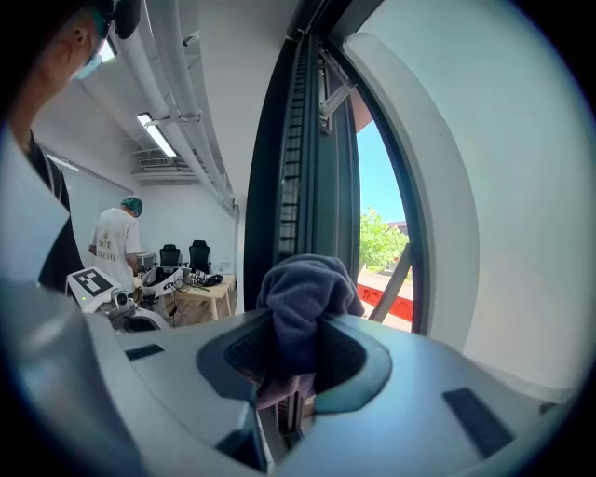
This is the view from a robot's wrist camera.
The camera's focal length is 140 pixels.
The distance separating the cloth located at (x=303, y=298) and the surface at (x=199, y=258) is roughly 419 centimeters.
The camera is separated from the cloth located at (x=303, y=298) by 9 centimeters.
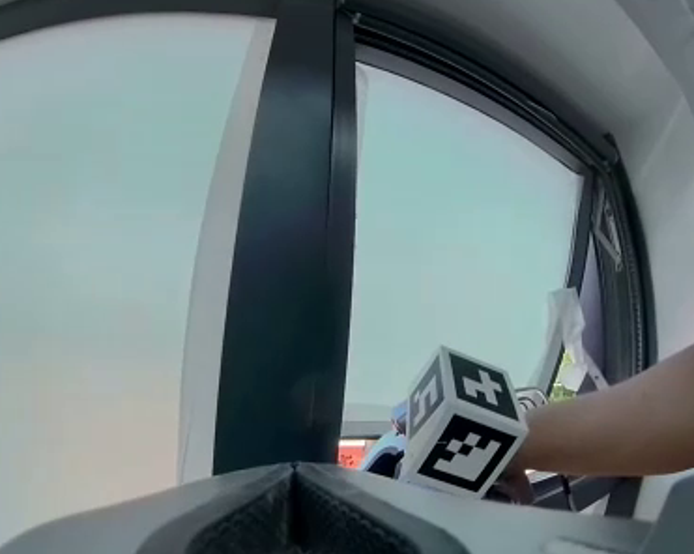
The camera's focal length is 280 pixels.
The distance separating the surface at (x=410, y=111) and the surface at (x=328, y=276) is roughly 50 centimeters.
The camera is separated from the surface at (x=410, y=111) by 58 centimeters.
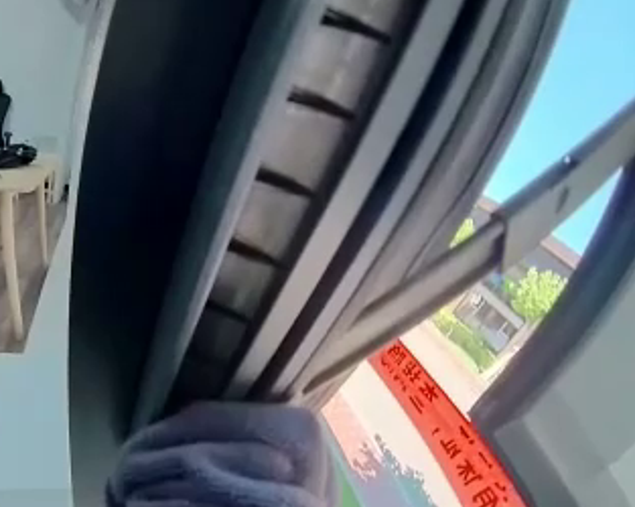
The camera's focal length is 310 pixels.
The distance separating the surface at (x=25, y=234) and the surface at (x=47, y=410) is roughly 208 centimeters.
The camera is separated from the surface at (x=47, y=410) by 52 centimeters.
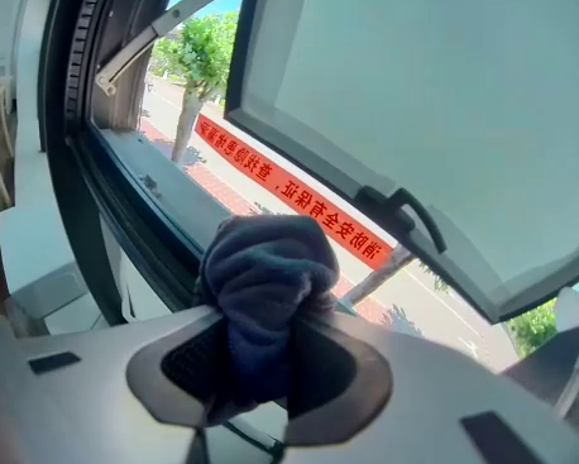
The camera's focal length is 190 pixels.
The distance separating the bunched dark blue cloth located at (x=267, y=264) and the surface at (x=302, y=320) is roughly 3 centimeters.
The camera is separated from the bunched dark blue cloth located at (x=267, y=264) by 9 centimeters.
